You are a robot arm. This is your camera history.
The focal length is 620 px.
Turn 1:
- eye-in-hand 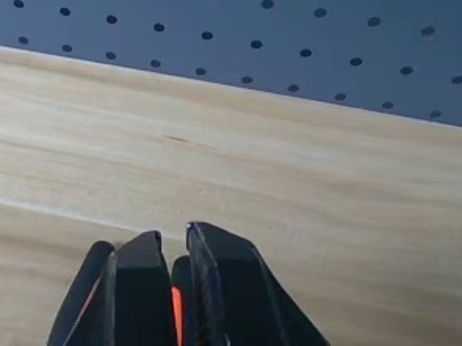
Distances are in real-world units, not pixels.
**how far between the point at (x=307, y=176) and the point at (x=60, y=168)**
0.119 meters

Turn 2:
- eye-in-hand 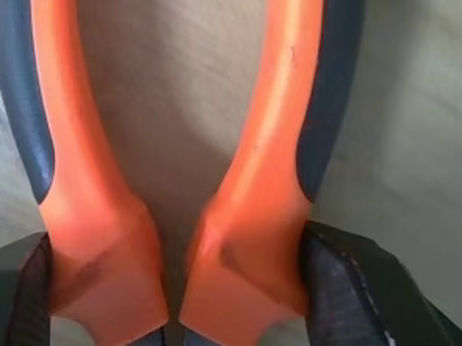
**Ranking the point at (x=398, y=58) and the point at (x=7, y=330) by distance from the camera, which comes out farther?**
the point at (x=398, y=58)

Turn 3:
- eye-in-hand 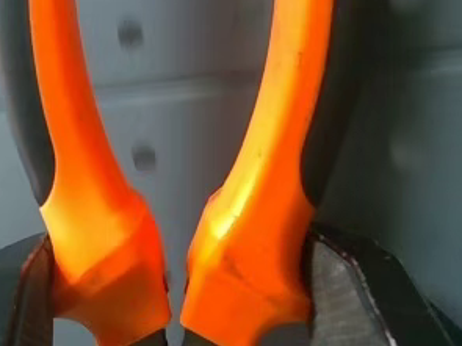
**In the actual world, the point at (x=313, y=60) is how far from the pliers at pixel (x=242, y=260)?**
0.028 meters

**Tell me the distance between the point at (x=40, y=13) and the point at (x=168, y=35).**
0.038 meters

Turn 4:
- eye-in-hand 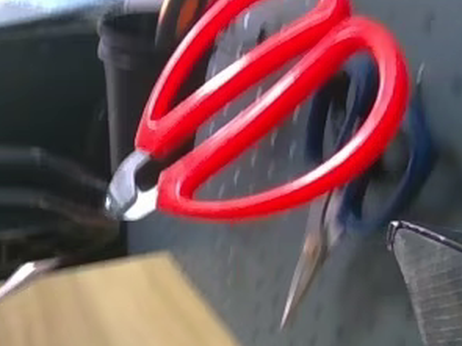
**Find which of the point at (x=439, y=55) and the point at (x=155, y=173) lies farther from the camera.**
the point at (x=439, y=55)

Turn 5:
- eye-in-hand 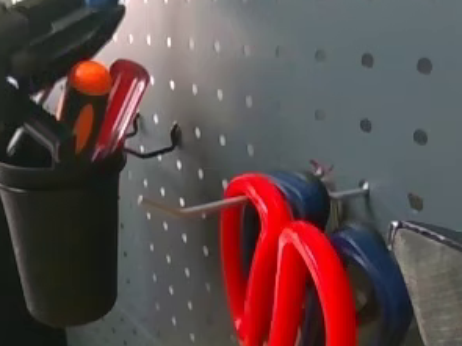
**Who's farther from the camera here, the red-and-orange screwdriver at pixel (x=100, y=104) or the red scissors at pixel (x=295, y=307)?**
the red-and-orange screwdriver

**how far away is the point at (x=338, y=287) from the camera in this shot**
0.206 meters

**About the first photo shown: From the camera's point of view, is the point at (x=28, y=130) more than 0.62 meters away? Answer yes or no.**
no

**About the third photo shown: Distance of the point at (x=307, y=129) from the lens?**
0.085 meters

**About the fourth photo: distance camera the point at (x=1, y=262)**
0.185 meters

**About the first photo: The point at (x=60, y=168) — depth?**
0.283 meters

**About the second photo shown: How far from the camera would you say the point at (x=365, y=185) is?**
0.109 meters

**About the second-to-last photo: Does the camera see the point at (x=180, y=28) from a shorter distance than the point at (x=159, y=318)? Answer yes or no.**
yes

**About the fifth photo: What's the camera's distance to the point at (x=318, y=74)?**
0.247 meters

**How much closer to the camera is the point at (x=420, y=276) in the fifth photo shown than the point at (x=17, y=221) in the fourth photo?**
0.079 meters

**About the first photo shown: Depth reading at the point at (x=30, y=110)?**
0.301 meters

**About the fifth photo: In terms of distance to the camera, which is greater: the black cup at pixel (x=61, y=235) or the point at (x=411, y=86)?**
the black cup at pixel (x=61, y=235)

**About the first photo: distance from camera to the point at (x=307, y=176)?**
0.307 meters

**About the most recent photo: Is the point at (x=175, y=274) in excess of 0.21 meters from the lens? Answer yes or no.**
yes

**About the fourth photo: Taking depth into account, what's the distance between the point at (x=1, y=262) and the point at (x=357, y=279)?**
0.222 meters

